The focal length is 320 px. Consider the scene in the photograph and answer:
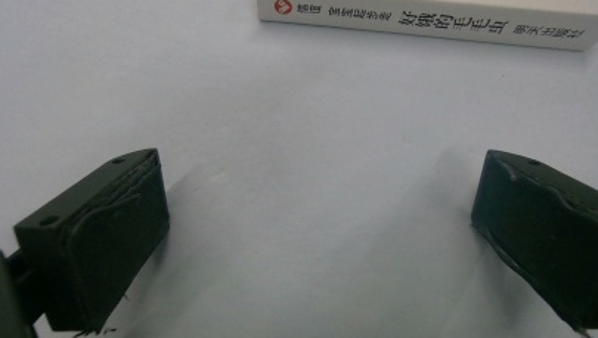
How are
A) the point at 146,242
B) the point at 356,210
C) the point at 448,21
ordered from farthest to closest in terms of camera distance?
the point at 448,21, the point at 356,210, the point at 146,242

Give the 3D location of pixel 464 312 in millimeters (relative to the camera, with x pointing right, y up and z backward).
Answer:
(46, -40, -89)

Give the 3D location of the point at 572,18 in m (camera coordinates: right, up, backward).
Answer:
(0.098, 0.054, -0.114)

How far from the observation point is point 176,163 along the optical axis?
0.105 meters

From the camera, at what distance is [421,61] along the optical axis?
0.402 ft

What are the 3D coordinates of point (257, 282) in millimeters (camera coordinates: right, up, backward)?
(-12, -32, -91)

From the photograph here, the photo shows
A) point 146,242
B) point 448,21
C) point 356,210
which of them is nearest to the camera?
point 146,242

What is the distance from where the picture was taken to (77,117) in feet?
0.365

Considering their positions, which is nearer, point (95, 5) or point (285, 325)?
point (285, 325)

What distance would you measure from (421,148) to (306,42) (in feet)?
0.197

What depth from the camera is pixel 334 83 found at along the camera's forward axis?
4.64 inches

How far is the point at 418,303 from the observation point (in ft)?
0.294

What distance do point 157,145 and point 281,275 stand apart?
0.060 m

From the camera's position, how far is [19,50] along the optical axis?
12.2 cm

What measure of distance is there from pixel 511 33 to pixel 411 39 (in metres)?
0.037

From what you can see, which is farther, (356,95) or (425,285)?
(356,95)

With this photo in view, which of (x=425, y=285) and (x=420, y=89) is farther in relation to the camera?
(x=420, y=89)

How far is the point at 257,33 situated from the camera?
12.7 cm

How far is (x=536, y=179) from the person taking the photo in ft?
0.213

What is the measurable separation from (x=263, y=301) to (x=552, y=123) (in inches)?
4.57

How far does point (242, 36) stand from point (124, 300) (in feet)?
0.328

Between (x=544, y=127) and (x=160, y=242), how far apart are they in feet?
0.440

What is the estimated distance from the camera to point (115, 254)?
0.067 metres
